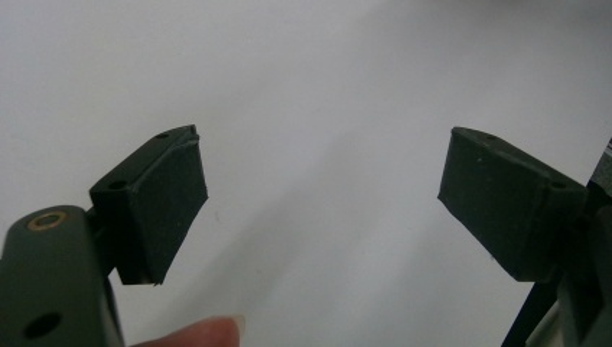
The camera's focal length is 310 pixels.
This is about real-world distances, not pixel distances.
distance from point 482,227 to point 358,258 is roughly 69 mm
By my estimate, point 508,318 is 144 mm from the camera.
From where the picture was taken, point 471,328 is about 140 mm away.
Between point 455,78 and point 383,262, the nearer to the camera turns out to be point 383,262.
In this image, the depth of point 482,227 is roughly 87 mm.
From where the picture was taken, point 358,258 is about 147 mm away.
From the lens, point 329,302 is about 136 mm away.
